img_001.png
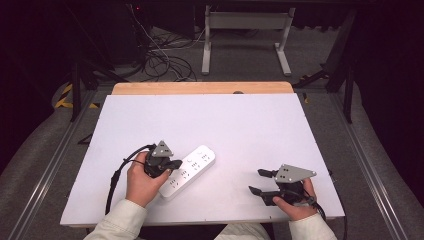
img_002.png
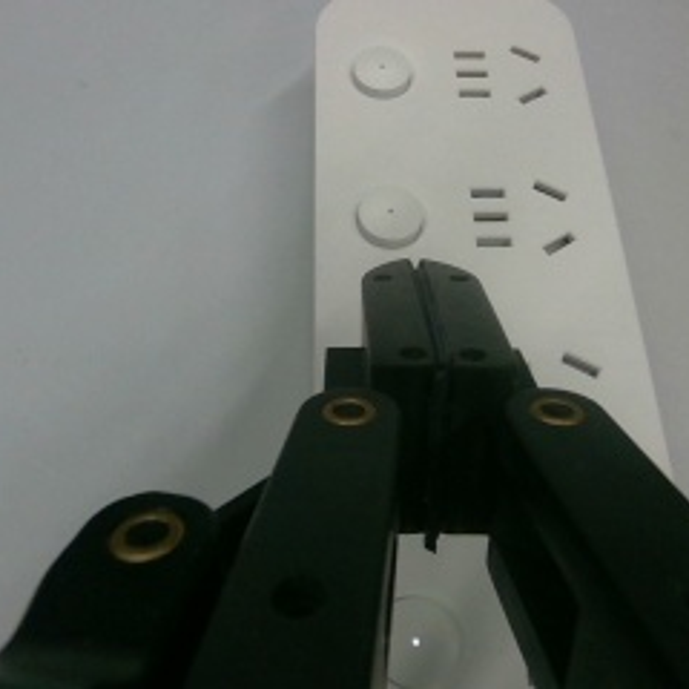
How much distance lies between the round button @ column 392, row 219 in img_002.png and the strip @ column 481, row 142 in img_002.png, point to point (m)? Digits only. 0.032
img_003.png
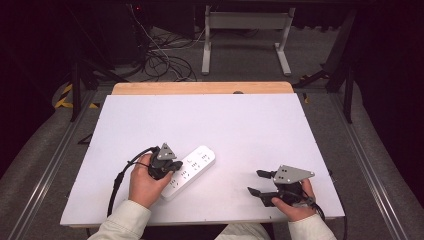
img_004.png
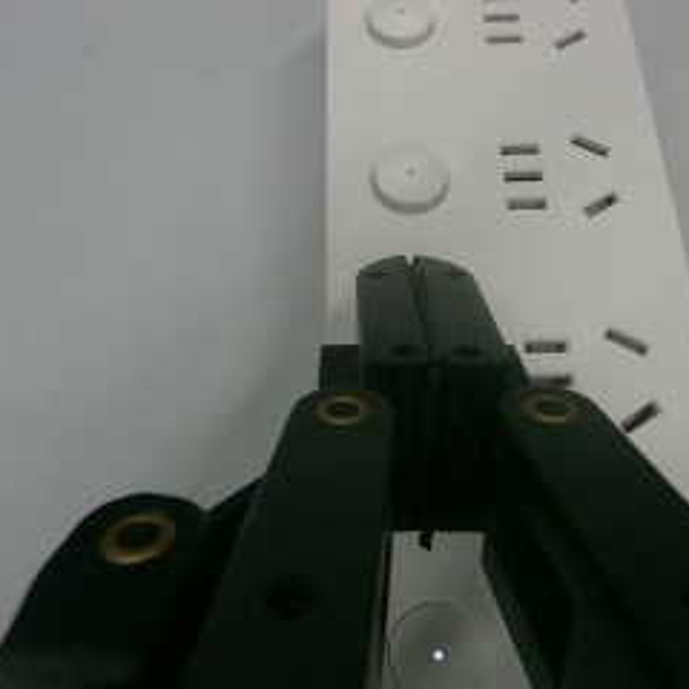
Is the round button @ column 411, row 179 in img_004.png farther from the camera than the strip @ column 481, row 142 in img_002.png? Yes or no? no
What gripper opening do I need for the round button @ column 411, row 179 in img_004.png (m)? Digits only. 0.015
